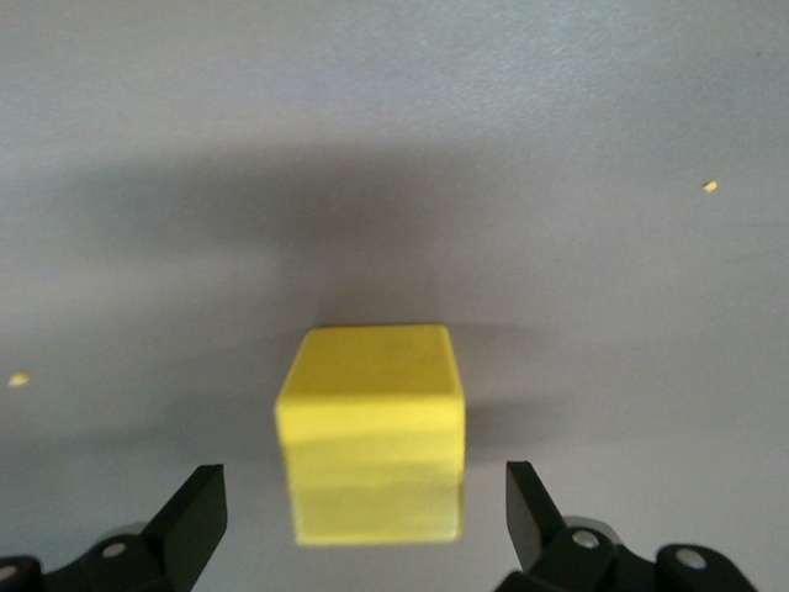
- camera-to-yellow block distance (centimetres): 12.0
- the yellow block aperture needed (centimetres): 4.8
